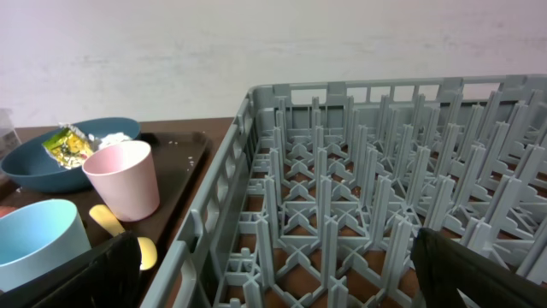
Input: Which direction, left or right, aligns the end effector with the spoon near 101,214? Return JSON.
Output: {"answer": "left"}
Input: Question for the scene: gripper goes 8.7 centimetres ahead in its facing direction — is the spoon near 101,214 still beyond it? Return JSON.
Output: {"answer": true}
